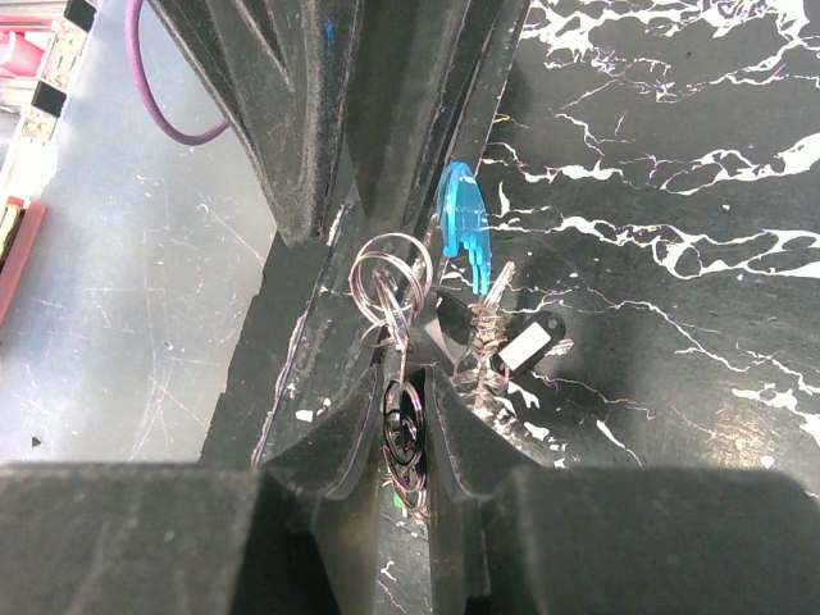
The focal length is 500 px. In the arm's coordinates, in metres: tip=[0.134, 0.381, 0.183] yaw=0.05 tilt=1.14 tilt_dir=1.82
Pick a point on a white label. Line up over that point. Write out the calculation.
White label: at (528, 344)
Going straight down, the gripper lands at: (521, 405)
Offset right in the image ≈ 0.007 m
Offset up in the image ≈ 0.036 m
Image right, in the arm's axes = (cos(yaw), sin(yaw)) = (cos(0.05), sin(0.05)) = (0.999, 0.050)
Image up, in the arm's axes = (-sin(yaw), cos(yaw)) = (-0.050, 0.999)
Move = offset right × image right + offset up × image up = 0.007 × (0.999, 0.050) + 0.036 × (-0.050, 0.999) = (0.005, 0.036) m
Goal = tip + move = (0.134, 0.381) + (0.005, 0.036) = (0.139, 0.417) m
Distance to move = √(0.005² + 0.036²) = 0.036 m
Lined up before moving (within 0.02 m)? 0.036 ≥ 0.02, so no
